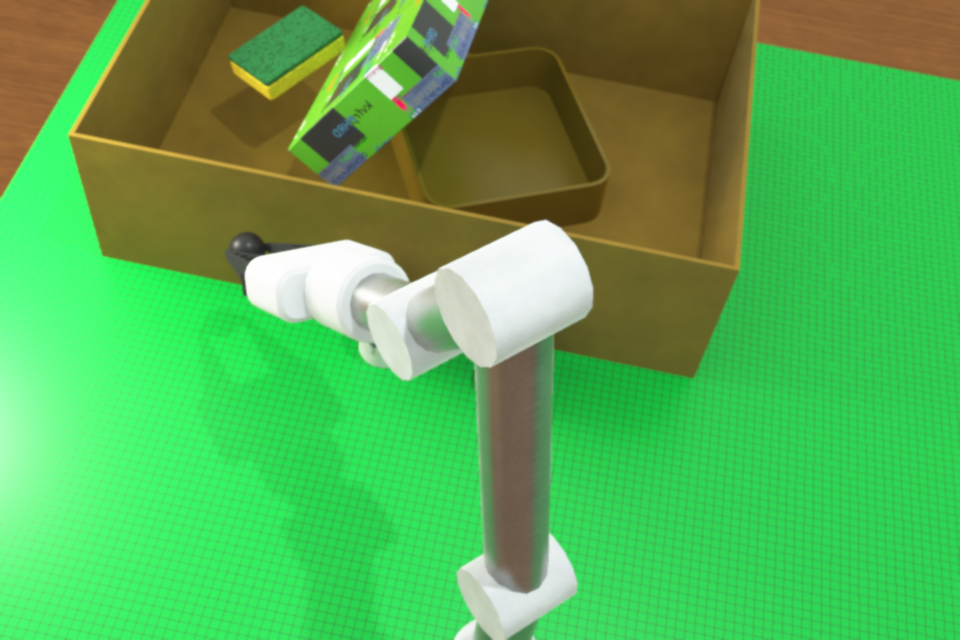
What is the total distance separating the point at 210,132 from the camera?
1272mm

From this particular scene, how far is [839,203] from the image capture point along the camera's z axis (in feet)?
4.240

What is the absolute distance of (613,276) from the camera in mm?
1038

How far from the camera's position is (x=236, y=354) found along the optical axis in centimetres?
110.9

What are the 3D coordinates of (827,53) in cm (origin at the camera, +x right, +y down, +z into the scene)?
(74.9, -57.5, 250.8)

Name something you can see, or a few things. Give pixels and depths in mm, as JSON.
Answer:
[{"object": "sponge", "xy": [287, 52], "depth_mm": 1185}]

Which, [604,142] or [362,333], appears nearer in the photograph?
[362,333]

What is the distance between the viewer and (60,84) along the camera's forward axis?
226.2 centimetres

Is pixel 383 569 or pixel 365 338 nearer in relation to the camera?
pixel 365 338

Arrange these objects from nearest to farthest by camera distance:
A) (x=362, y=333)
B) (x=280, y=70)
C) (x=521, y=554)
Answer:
(x=521, y=554)
(x=362, y=333)
(x=280, y=70)

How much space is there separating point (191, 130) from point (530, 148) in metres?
0.373

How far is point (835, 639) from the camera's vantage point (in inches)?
39.00

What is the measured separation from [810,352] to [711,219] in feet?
0.561

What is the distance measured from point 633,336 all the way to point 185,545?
44.8cm

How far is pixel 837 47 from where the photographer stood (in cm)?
252.3

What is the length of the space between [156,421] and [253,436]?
0.090m

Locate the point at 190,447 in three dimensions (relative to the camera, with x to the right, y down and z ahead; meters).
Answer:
(-0.261, 0.115, 1.047)

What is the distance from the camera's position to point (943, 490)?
1086mm
